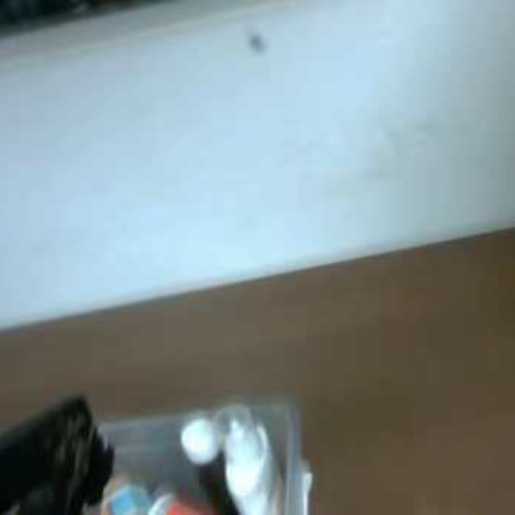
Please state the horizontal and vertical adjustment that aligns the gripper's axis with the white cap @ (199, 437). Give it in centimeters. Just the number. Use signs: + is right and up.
(-10.6, -23.9)

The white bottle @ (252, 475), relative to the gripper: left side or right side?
left

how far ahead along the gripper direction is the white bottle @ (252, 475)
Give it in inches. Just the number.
7.7

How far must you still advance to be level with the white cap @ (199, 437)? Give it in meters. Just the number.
0.224

